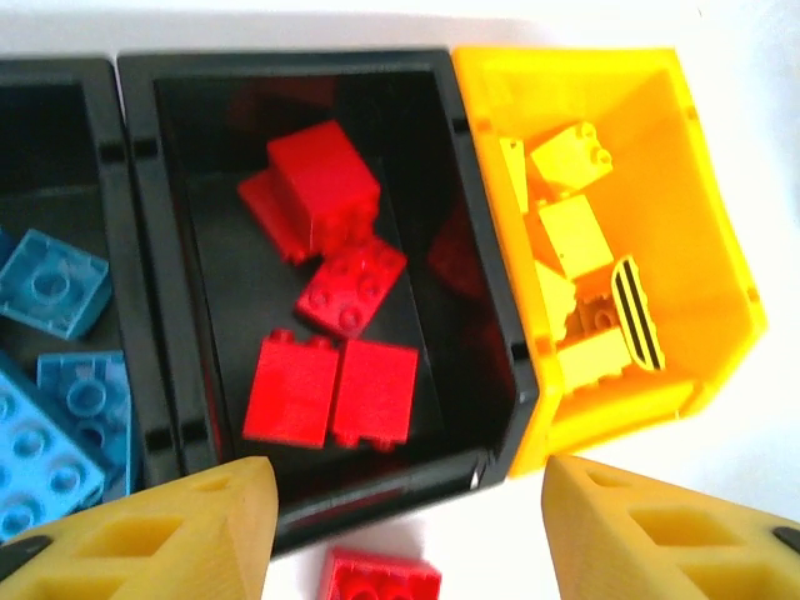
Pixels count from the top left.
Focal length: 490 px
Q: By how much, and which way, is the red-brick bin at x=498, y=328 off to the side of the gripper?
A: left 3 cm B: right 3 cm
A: B: right 3 cm
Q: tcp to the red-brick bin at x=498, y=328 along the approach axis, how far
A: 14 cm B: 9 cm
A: B: 9 cm
